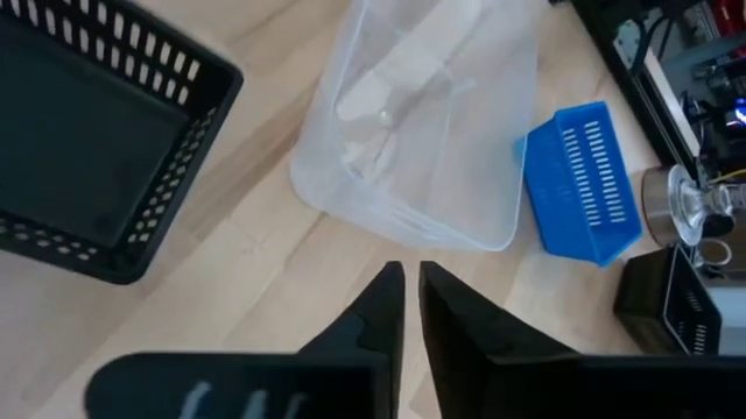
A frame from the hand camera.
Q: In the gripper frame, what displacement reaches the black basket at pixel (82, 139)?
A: 156 millimetres to the left, 24 millimetres up, 91 millimetres forward
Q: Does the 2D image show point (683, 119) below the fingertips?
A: No
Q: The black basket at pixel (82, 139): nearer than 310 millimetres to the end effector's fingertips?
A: Yes
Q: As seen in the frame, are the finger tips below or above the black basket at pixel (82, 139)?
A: Below
